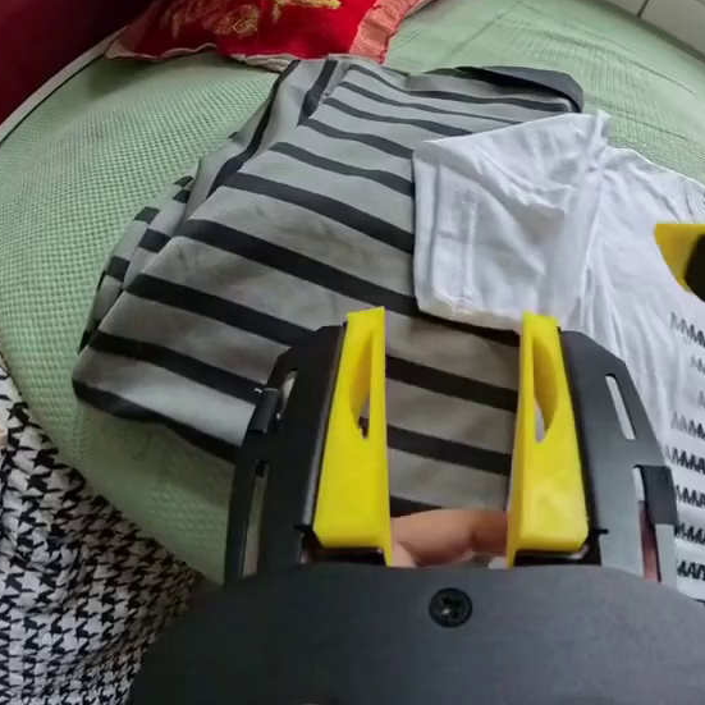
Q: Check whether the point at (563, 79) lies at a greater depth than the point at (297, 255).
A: Yes
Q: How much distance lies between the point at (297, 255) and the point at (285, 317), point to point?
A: I'd say 41 mm.
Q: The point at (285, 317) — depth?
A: Roughly 235 mm from the viewpoint.
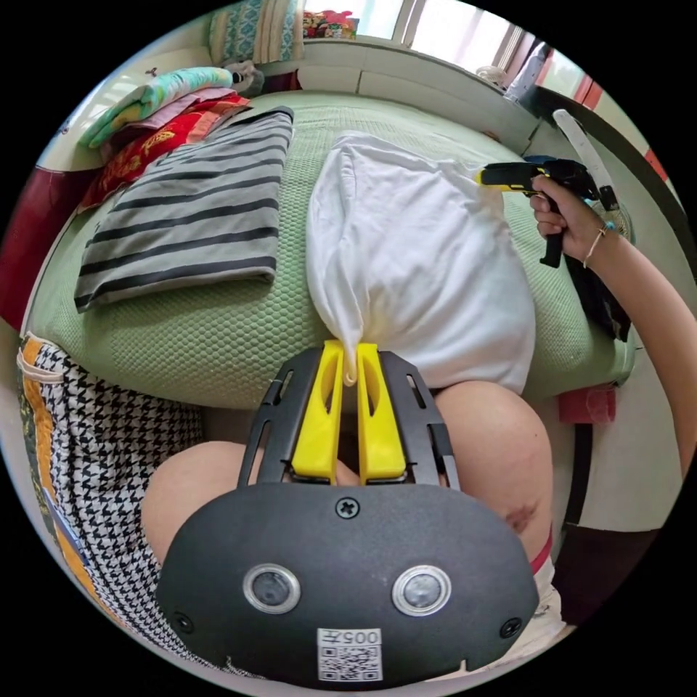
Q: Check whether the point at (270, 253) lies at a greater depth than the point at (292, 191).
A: No
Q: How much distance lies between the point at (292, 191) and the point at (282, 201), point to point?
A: I'd say 28 mm.
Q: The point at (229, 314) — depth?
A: Roughly 200 mm from the viewpoint.
